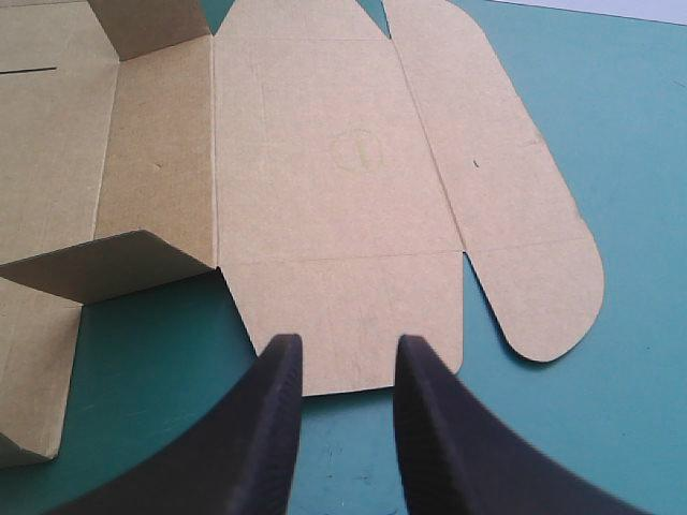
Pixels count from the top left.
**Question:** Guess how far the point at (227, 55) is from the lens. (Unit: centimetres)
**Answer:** around 53.2 centimetres

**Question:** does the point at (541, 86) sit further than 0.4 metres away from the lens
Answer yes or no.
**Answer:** yes

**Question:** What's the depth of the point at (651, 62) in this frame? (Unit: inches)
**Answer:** around 21.3 inches

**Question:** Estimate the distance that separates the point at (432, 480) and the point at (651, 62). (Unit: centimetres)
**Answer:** around 58.5 centimetres

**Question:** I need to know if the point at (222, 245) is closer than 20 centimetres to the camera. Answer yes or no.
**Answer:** no

